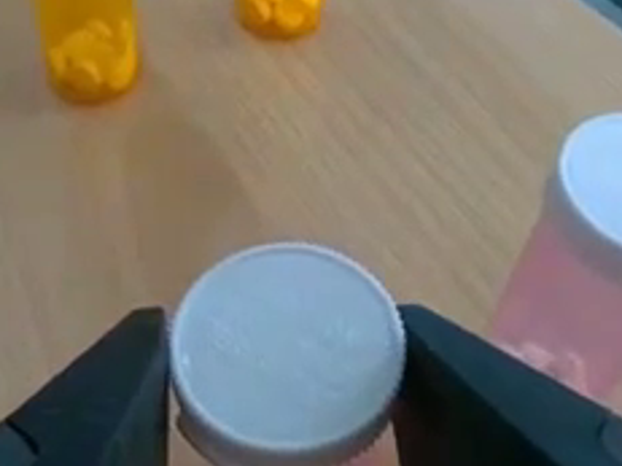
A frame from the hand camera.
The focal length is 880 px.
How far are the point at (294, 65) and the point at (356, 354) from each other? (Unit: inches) roughly 5.2 inches
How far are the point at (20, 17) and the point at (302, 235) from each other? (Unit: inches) roughly 3.9 inches
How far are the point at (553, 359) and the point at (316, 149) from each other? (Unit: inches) roughly 3.1 inches
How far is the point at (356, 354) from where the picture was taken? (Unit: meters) roughly 0.099 meters
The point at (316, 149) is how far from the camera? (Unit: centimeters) roughly 20.1 centimeters
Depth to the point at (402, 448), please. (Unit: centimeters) roughly 10.2 centimeters
